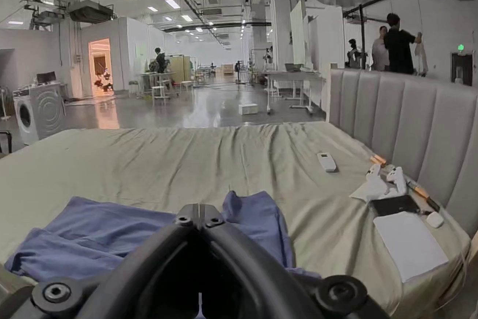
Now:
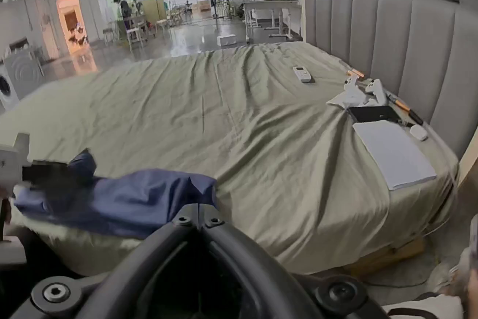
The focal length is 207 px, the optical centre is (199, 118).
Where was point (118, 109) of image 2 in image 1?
[142, 182]
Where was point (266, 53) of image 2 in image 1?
[291, 135]
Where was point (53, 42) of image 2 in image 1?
[79, 82]
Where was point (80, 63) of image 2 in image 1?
[102, 110]
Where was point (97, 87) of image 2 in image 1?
[121, 149]
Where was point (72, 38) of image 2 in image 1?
[98, 82]
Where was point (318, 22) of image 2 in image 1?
[343, 104]
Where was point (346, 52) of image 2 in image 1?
[369, 136]
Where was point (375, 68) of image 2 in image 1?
[397, 153]
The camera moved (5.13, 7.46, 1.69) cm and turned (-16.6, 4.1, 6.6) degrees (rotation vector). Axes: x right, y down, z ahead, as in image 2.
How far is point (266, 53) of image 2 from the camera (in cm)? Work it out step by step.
In image 1: (291, 135)
Lens distortion: too large to triangulate
Depth ≈ 101.9 cm
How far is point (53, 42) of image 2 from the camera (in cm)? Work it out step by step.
In image 1: (79, 82)
Lens distortion: too large to triangulate
Depth ≈ 613.3 cm
